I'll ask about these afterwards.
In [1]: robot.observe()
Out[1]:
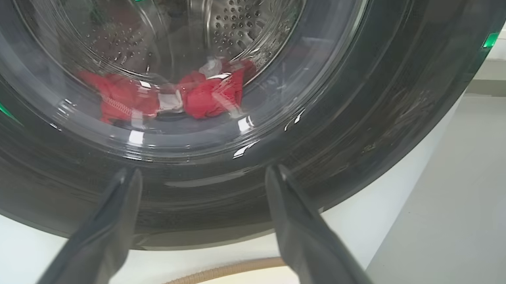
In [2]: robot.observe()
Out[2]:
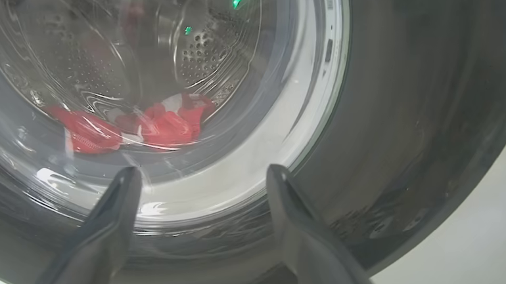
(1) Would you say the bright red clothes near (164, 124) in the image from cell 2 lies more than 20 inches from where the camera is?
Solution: No.
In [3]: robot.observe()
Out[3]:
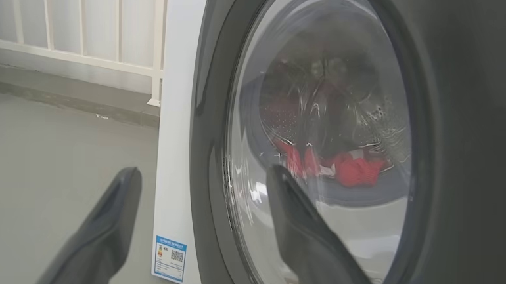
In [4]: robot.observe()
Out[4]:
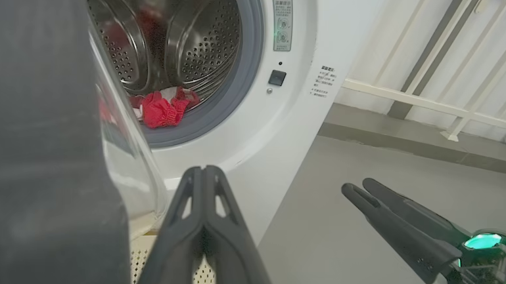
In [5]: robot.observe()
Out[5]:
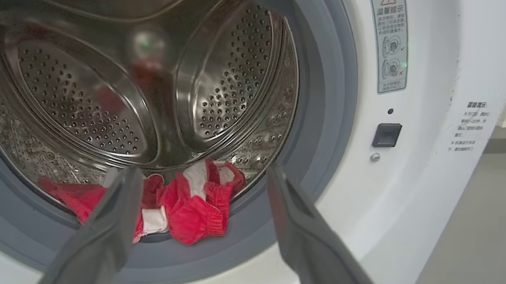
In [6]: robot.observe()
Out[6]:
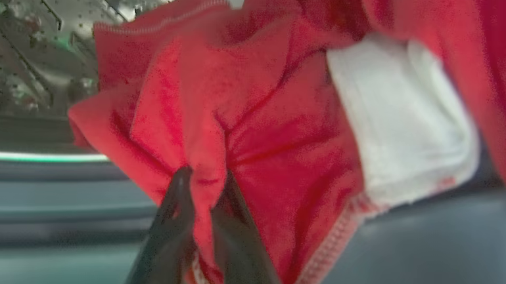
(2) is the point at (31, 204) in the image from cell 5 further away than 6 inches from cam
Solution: Yes.
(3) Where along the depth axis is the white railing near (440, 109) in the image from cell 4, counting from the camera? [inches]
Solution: 70.3
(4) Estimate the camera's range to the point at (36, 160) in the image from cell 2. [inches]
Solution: 11.9
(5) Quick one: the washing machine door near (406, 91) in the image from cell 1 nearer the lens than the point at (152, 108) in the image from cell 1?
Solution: Yes.
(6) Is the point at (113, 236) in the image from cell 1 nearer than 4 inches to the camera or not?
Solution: Yes.
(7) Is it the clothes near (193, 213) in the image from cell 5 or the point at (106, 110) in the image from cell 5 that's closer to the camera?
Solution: clothes near (193, 213) in the image from cell 5
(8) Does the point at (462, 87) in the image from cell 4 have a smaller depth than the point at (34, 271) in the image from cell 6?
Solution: No.
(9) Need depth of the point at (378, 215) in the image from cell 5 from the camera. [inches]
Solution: 13.3
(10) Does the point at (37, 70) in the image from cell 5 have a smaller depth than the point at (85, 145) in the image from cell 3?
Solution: Yes.
